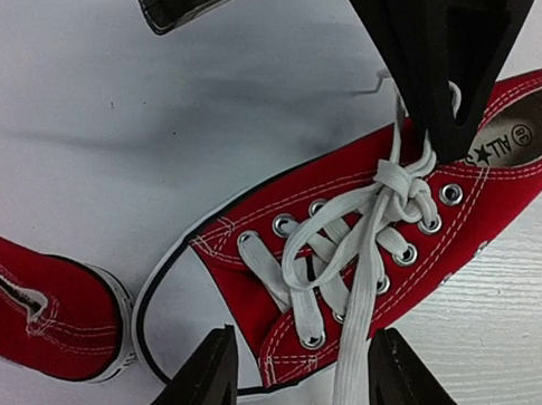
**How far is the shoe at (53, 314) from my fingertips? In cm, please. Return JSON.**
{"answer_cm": 9.5}

